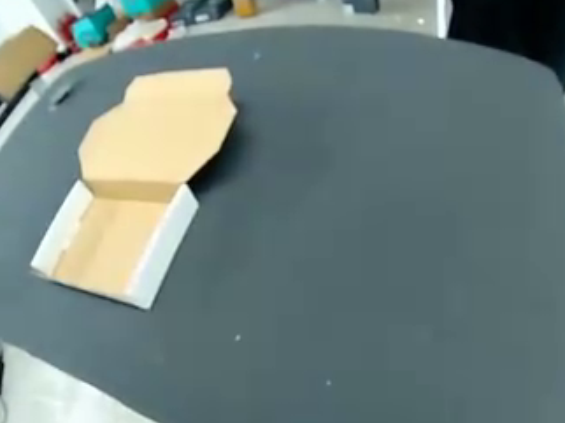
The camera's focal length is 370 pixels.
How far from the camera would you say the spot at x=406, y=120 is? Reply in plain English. Measured from the camera, the spot at x=406, y=120 is 46.1cm away.
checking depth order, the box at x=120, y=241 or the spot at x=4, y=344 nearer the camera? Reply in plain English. In this photo, of the box at x=120, y=241 and the spot at x=4, y=344, the one closer to the camera is the box at x=120, y=241.
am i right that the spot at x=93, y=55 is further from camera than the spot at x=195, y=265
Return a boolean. true
